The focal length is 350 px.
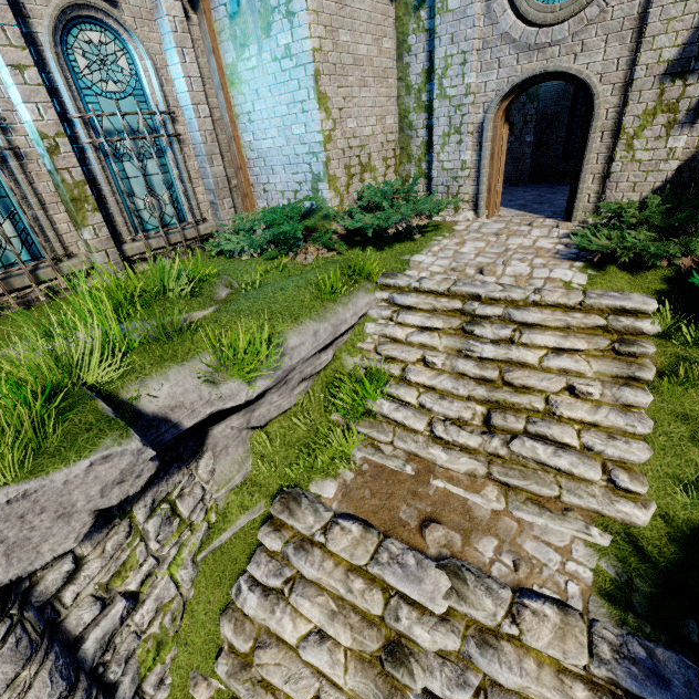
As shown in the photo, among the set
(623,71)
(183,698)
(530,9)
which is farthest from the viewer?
(530,9)

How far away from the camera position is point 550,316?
5.55 metres

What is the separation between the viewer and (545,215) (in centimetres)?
858

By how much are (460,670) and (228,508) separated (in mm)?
3591

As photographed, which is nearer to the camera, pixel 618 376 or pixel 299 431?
pixel 618 376

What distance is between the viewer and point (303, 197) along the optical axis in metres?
8.13

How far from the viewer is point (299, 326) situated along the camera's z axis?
548 centimetres

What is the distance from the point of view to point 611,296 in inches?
215

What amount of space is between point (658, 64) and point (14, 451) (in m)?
10.2

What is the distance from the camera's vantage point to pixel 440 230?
28.5ft

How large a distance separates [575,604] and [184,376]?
16.9ft

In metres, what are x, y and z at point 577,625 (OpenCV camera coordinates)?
(2.30, 2.78, 3.57)

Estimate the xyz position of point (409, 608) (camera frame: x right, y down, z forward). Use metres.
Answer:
(0.68, 2.94, 4.02)

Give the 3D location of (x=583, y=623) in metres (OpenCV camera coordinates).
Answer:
(2.37, 2.77, 3.59)

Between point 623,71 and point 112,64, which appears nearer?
point 623,71

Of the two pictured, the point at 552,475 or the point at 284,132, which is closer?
the point at 552,475

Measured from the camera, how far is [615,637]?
3466 mm

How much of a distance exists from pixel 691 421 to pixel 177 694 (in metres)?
7.39

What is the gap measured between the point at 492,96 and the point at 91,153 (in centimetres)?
832

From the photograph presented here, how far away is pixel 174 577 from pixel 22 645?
1.76m

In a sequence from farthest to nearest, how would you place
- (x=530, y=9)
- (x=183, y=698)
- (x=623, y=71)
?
(x=530, y=9)
(x=623, y=71)
(x=183, y=698)

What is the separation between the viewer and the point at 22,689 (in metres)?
3.08

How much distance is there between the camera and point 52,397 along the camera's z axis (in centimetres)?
368
